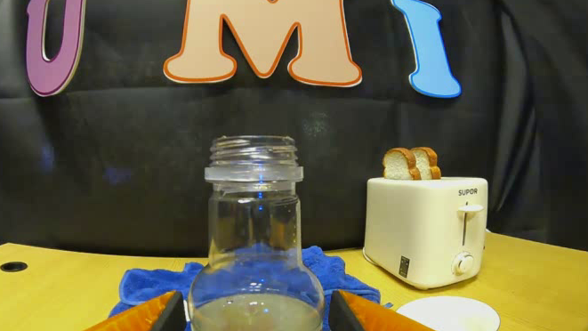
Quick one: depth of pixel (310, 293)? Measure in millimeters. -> Around 109 millimeters
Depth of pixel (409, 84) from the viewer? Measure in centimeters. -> Around 52.1 centimeters
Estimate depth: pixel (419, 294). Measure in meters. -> Around 0.310 meters
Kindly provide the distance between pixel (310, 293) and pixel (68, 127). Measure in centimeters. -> Around 51.0 centimeters
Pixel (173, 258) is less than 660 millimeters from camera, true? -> Yes
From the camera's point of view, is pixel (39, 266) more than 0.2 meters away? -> Yes
